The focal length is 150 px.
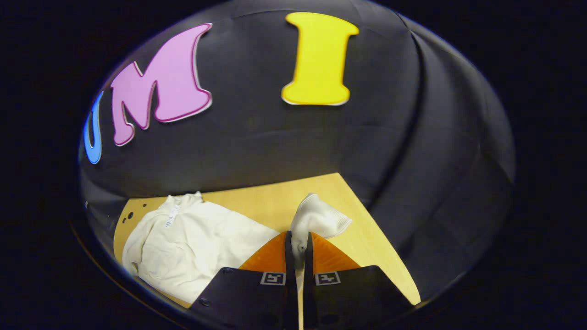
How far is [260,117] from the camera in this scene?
1.022ft

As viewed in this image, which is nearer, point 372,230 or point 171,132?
point 171,132

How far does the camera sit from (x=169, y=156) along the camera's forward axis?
305 mm

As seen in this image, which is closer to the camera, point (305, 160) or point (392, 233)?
point (305, 160)

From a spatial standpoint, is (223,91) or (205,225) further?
(205,225)

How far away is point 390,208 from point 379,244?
0.28 meters

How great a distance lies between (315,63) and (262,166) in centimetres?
35.2

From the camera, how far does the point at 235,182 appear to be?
466mm

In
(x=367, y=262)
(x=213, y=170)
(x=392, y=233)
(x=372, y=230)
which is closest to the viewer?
(x=367, y=262)

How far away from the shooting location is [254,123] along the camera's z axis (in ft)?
1.05

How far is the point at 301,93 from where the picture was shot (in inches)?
11.43

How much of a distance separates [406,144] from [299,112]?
0.39m

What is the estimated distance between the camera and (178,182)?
39.5 centimetres

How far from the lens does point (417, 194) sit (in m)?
0.39

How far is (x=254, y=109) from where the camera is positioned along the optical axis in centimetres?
29.4

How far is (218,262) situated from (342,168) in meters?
0.53

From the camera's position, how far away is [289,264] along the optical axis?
73mm

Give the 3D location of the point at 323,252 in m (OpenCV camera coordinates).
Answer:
(0.021, 0.068, 0.089)

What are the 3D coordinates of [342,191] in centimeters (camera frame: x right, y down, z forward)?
(15.9, 8.6, 46.4)

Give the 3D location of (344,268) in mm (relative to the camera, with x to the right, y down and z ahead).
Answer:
(30, 69, 66)

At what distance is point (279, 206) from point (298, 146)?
0.680ft

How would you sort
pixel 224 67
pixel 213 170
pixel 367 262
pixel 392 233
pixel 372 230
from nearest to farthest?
1. pixel 224 67
2. pixel 367 262
3. pixel 372 230
4. pixel 213 170
5. pixel 392 233

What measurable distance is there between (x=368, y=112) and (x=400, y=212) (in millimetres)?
461
